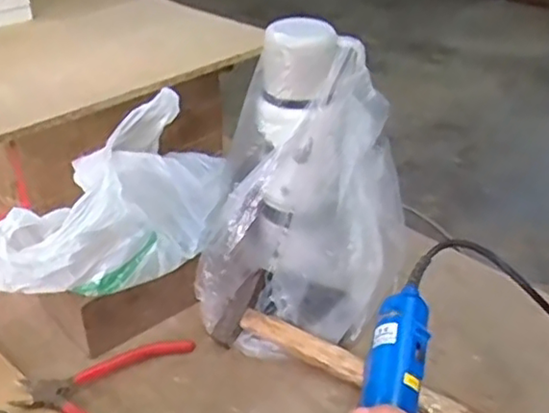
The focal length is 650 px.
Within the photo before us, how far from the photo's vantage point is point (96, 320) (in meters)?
0.56

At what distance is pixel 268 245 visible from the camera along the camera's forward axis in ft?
2.01

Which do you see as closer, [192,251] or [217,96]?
[192,251]

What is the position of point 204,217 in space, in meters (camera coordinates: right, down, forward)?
(-0.064, 0.010, 0.593)

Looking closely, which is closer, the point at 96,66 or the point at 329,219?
the point at 329,219

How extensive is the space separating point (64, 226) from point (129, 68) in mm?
194

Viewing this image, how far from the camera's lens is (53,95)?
1.847 feet

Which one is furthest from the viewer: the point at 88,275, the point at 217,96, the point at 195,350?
the point at 217,96

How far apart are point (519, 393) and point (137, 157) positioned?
1.259 ft

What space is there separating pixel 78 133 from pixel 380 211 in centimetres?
27.9

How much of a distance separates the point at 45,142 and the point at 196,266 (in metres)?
0.17

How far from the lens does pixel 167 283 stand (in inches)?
23.52

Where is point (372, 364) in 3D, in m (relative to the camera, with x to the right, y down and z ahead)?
(0.073, 0.118, 0.481)

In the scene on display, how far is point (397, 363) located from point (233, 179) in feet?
0.72

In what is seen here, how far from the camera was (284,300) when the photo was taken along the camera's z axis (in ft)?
1.86

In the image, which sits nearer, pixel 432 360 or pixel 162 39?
pixel 432 360

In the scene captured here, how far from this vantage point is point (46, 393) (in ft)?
1.70

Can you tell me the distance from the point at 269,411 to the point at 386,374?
117 millimetres

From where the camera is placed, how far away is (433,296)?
631mm

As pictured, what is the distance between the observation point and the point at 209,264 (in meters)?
0.58

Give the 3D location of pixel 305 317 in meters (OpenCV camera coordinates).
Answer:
(0.027, 0.096, 0.562)

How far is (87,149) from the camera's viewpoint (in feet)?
2.00

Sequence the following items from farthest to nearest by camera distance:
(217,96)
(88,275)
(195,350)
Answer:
(217,96) → (195,350) → (88,275)
